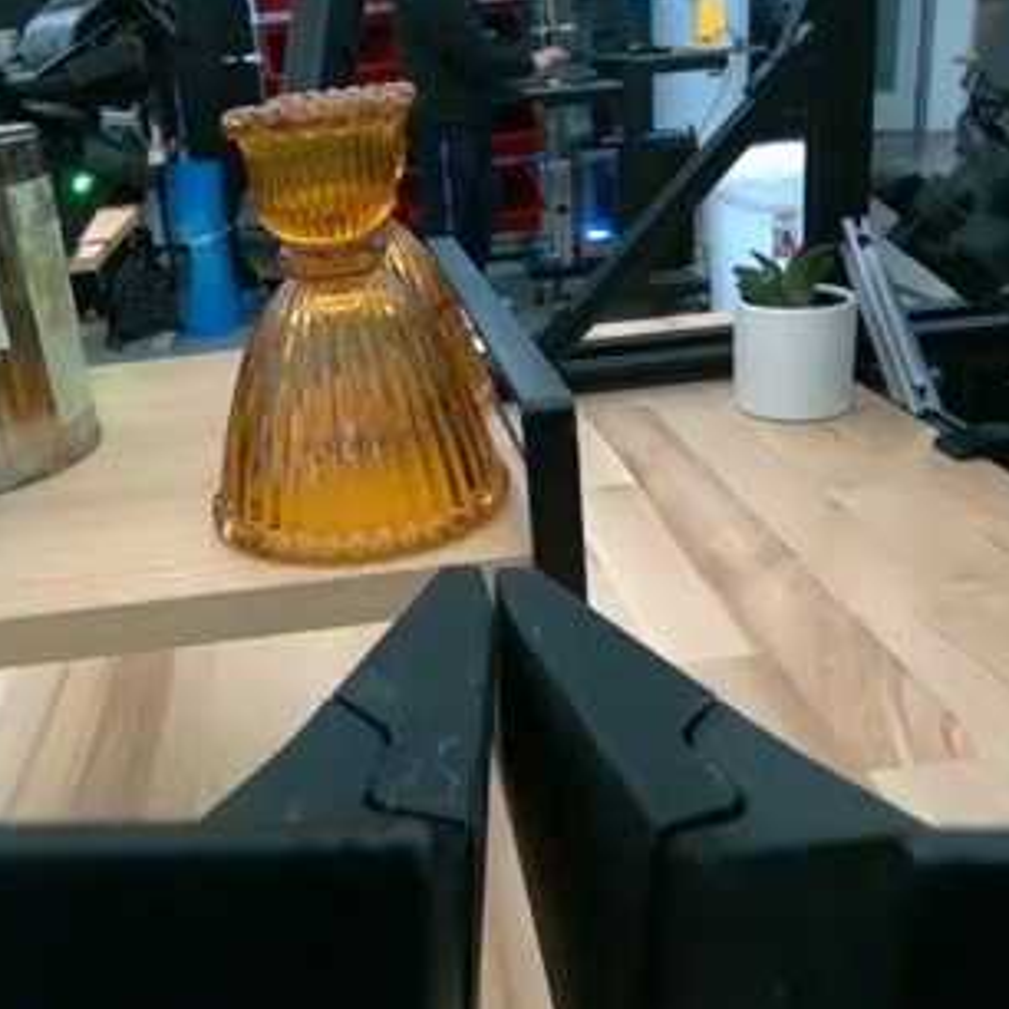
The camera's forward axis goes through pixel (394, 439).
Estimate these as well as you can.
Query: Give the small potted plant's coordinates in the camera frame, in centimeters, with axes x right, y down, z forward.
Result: (25.0, -7.6, 66.8)
